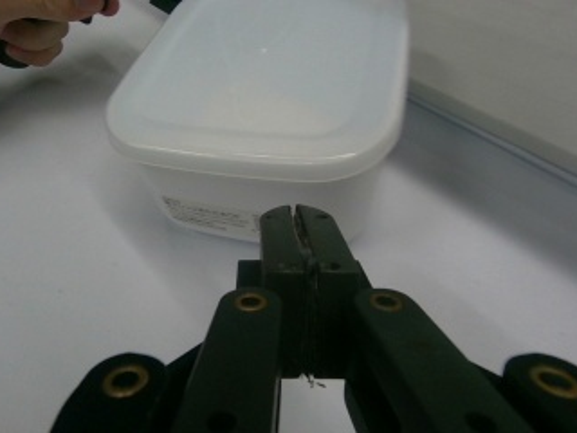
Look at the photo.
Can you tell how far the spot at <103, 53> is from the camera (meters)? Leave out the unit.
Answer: 0.291
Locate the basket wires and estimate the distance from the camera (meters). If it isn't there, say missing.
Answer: missing
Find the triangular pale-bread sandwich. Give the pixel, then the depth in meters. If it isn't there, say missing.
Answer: missing
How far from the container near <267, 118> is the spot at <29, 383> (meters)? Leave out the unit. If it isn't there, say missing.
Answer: 0.145
